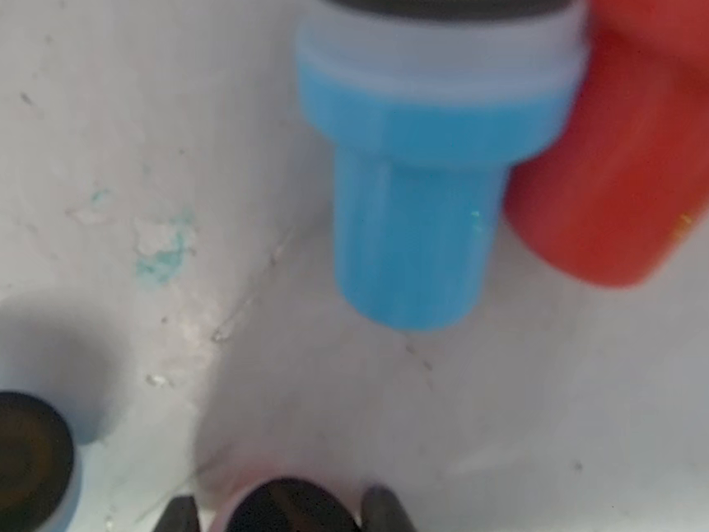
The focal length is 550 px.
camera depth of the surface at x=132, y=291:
84 millimetres
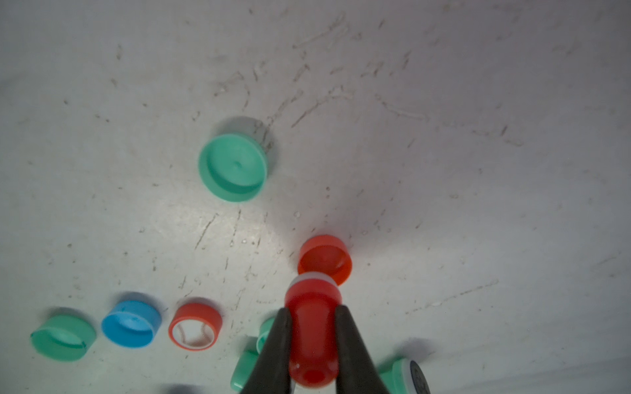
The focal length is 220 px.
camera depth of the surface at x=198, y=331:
123 millimetres
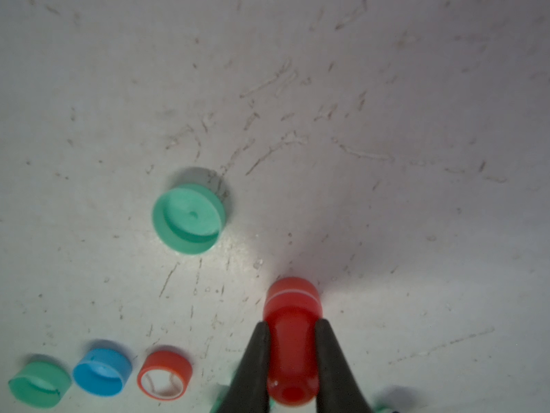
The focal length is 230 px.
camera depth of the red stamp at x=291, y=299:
96 millimetres
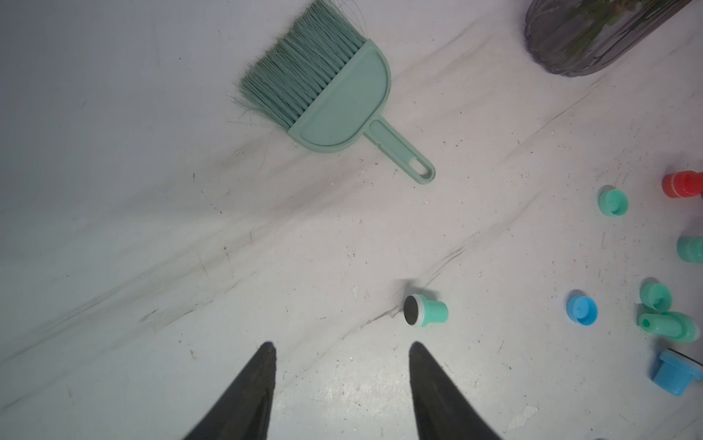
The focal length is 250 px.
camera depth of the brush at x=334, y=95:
237 millimetres
